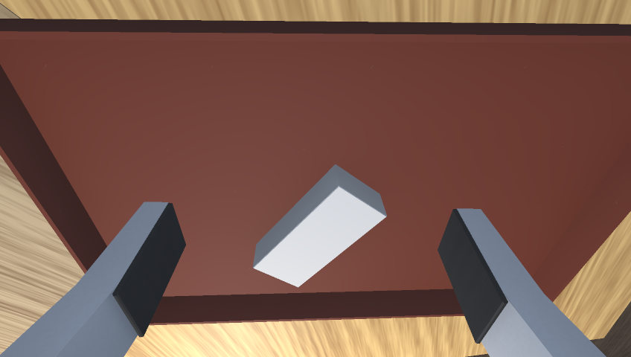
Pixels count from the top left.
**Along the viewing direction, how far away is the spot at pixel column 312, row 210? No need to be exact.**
15 cm

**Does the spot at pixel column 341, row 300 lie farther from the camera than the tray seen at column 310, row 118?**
yes

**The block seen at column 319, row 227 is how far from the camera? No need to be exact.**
16 cm

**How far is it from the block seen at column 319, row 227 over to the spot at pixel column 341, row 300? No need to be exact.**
9 cm

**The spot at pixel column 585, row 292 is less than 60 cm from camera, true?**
yes

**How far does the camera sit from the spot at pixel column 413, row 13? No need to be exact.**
12 cm

